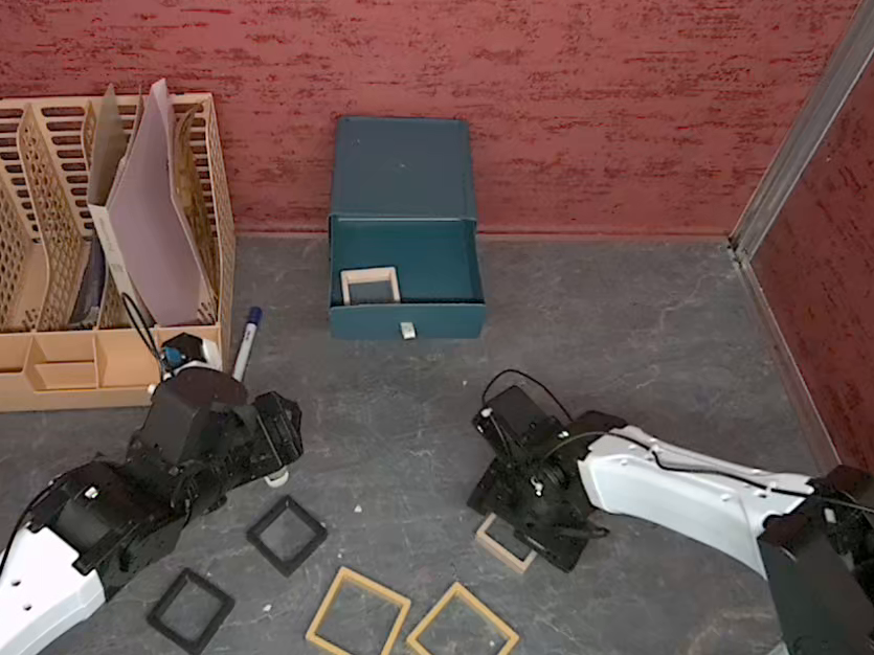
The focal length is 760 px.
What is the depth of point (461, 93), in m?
1.06
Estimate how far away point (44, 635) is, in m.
0.49
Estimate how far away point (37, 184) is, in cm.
103.5
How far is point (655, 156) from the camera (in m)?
1.15
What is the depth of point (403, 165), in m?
1.02
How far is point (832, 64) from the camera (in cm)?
100.8
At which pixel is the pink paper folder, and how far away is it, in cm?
(153, 207), 85.4 cm
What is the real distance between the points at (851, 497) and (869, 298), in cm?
63.8
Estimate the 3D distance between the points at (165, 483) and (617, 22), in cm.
81.0
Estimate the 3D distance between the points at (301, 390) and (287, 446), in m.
0.38
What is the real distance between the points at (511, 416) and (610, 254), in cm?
57.7
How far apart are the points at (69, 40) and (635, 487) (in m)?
0.88
